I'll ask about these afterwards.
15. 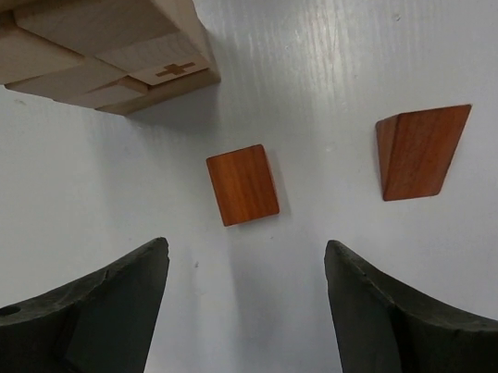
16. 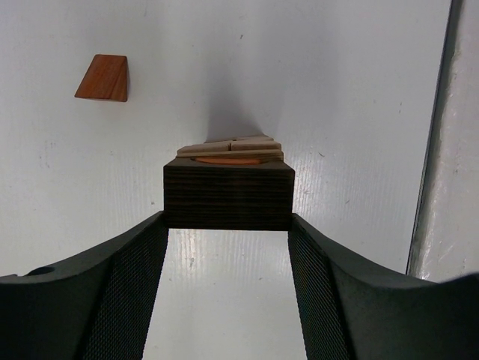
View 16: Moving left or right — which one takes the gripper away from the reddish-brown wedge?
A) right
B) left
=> A
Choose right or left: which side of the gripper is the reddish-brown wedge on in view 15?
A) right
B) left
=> A
